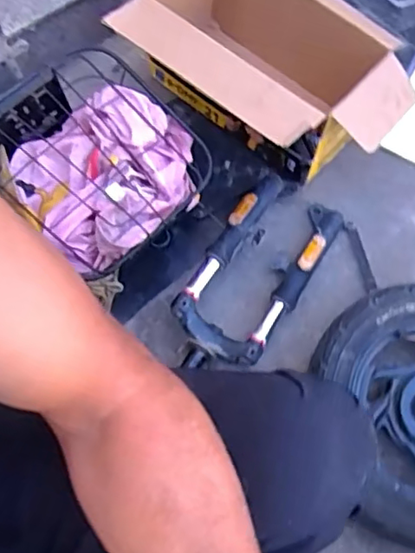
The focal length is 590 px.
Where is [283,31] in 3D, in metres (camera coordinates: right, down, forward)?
(0.152, -0.488, 1.139)

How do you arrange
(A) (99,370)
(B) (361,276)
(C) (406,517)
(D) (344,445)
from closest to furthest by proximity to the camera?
1. (A) (99,370)
2. (D) (344,445)
3. (C) (406,517)
4. (B) (361,276)

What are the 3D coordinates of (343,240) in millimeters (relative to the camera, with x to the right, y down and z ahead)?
(244, -65, 1036)

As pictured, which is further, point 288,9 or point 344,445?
point 288,9

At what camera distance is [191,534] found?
0.366 meters

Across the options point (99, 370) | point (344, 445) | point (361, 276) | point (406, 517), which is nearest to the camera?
point (99, 370)

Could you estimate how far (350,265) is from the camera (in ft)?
3.357

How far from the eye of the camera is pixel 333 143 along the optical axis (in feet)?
3.434

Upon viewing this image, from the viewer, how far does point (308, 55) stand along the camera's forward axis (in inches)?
45.02

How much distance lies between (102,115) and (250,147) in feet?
1.003

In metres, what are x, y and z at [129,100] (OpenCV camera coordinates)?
(-0.120, -0.274, 0.911)

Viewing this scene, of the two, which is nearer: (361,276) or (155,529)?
(155,529)

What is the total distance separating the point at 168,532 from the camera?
1.198ft

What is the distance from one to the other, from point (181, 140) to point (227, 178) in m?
0.184

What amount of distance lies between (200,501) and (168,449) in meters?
0.037

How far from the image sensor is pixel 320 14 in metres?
1.016

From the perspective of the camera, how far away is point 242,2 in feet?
3.756

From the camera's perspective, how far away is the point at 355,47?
102.4cm

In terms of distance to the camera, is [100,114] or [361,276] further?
[361,276]

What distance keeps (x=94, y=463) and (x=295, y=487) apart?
14.5 centimetres

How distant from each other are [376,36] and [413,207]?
316 millimetres

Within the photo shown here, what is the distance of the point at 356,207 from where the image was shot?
1078 millimetres

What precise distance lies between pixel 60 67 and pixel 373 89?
1.611ft
